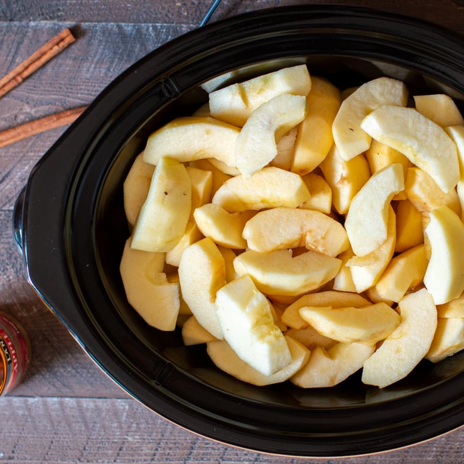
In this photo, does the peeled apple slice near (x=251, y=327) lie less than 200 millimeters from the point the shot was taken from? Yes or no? No.
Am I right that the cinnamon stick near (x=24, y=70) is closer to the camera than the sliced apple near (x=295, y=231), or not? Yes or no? No.
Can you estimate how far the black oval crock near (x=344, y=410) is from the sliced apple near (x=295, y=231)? 116 millimeters.
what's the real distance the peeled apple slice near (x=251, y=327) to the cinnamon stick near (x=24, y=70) 276 millimeters.
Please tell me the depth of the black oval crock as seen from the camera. 428 millimeters.
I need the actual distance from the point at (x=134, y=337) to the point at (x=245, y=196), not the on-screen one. 112 millimeters.
